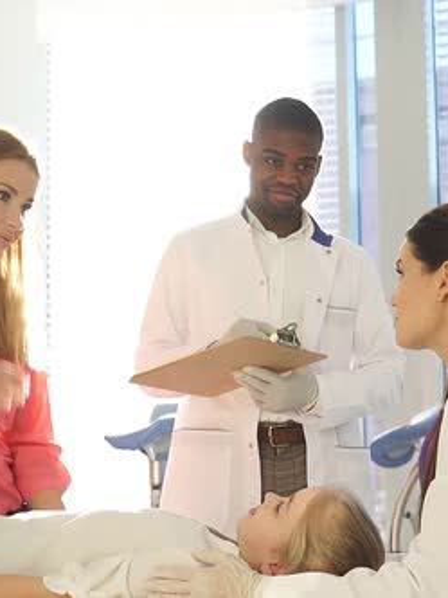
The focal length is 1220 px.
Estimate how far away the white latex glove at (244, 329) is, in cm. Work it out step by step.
Opposite edges: (223, 333), (275, 329)
Real size: about 9.8 cm
Size in pixels = sqrt((275 - 223)^2 + (333 - 329)^2) = 52 px
Depth = focal length * real size / size in pixels = 1220 * 9.8 / 52 = 229.9 cm
